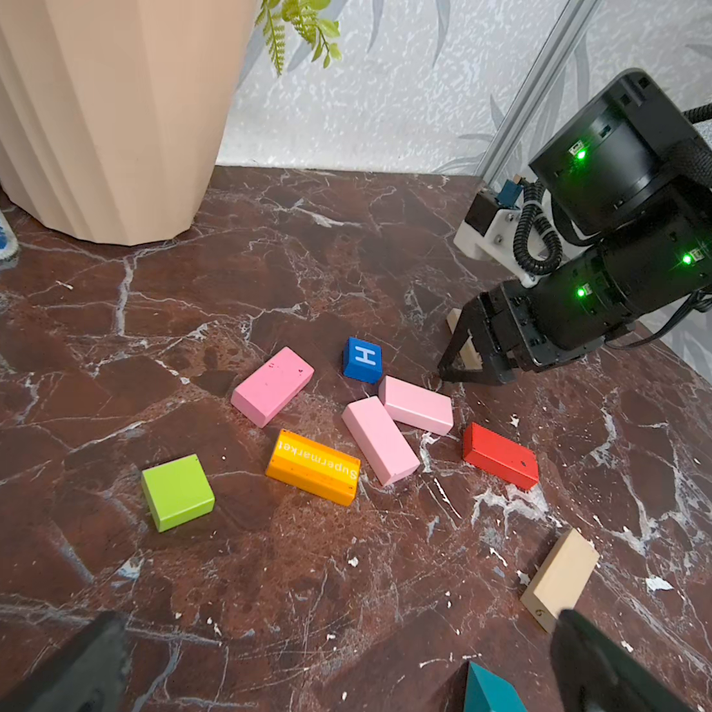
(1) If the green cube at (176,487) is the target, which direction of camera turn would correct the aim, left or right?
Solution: left
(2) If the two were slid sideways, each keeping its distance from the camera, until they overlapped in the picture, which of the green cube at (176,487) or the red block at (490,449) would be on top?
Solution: the green cube
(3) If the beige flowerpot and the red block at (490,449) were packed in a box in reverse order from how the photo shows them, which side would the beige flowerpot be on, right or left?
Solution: right
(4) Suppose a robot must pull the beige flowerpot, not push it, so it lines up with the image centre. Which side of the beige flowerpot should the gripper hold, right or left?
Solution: right
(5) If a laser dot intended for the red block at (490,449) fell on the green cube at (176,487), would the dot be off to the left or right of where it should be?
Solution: left
